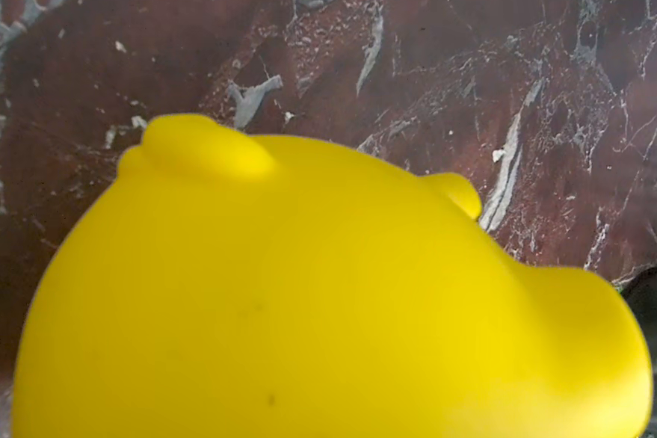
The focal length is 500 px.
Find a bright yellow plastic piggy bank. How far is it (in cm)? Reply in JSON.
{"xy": [316, 399], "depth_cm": 6.8}
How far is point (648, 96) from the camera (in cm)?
35.7
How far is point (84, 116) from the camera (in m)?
0.14
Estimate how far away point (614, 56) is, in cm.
32.4
